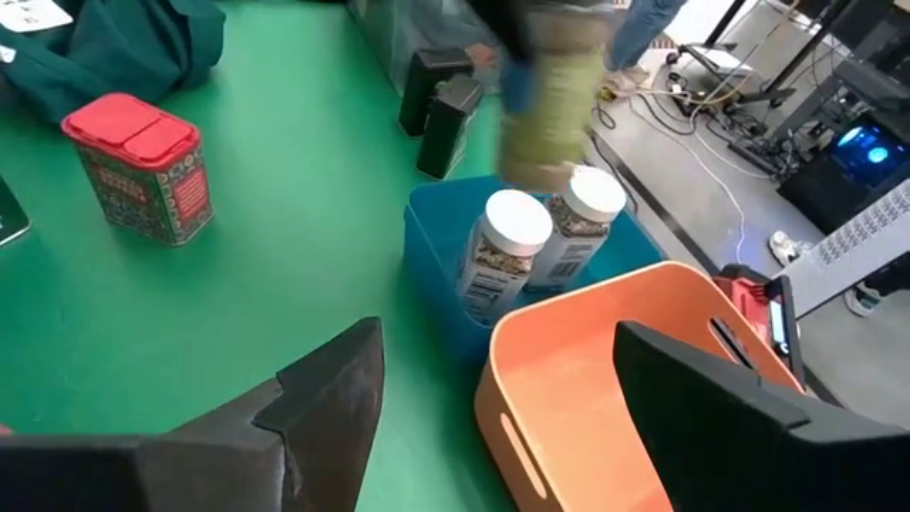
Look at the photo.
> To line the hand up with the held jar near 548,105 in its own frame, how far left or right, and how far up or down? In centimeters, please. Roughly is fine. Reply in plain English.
To center the held jar near 548,105 on the tool axis, the gripper moves 3 cm right and 5 cm up.
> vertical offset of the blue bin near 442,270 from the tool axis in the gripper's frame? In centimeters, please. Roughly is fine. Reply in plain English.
For the arm to point straight at the blue bin near 442,270, its up/down shift in the gripper's own frame is 6 cm down.
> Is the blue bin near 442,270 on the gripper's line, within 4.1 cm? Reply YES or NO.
NO.
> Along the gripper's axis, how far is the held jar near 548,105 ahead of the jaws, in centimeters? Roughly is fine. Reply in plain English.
The axial distance from the jaws to the held jar near 548,105 is 12 cm.
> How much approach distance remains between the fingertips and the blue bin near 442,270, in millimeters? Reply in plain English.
Projected onto the approach axis, the distance from the fingertips to the blue bin near 442,270 comes to 189 mm.
